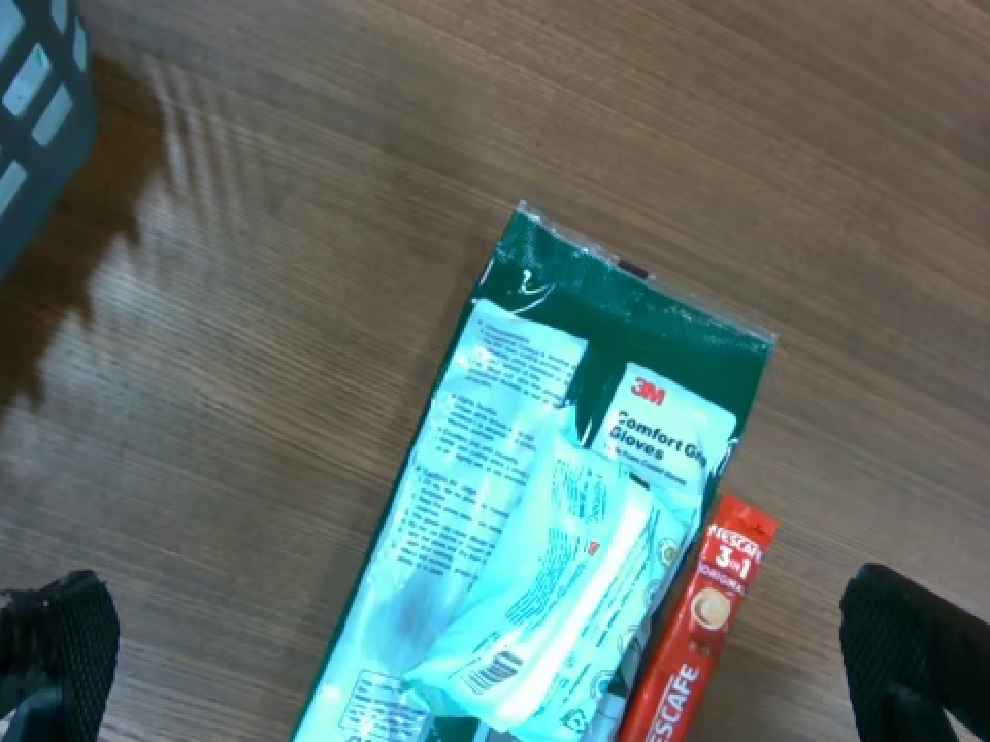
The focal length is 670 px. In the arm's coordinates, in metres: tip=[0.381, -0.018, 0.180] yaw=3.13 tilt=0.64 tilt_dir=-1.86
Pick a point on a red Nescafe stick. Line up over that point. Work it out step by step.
Red Nescafe stick: pixel (665, 701)
Where the gripper would land: (403, 523)
Error right in the picture ≈ 0.113 m
Error up in the picture ≈ -0.076 m
Picture right, in the arm's axes = (cos(yaw), sin(yaw)) = (cos(3.13), sin(3.13)) = (-1.000, 0.012)
Picture up, in the arm's axes = (-sin(yaw), cos(yaw)) = (-0.012, -1.000)
Move = error right · picture right + error up · picture up = 0.113 · (-1.000, 0.012) + (-0.076) · (-0.012, -1.000) = (-0.112, 0.077) m
Target = tip + move = (0.381, -0.018) + (-0.112, 0.077) = (0.269, 0.059) m
Distance to move = √((-0.112)² + 0.077²) = 0.136 m
Lined up to begin with (within 0.02 m)? 0.136 ≥ 0.02, so no
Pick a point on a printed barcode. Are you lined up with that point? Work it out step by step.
Printed barcode: pixel (504, 666)
Where the gripper would land: (403, 523)
Error right in the picture ≈ 0.036 m
Error up in the picture ≈ -0.049 m
Picture right, in the arm's axes = (cos(yaw), sin(yaw)) = (cos(3.13), sin(3.13)) = (-1.000, 0.012)
Picture up, in the arm's axes = (-sin(yaw), cos(yaw)) = (-0.012, -1.000)
Move = error right · picture right + error up · picture up = 0.036 · (-1.000, 0.012) + (-0.049) · (-0.012, -1.000) = (-0.035, 0.049) m
Target = tip + move = (0.381, -0.018) + (-0.035, 0.049) = (0.346, 0.031) m
Distance to move = √((-0.035)² + 0.049²) = 0.060 m
Lined up (within 0.02 m)? 0.060 ≥ 0.02, so no
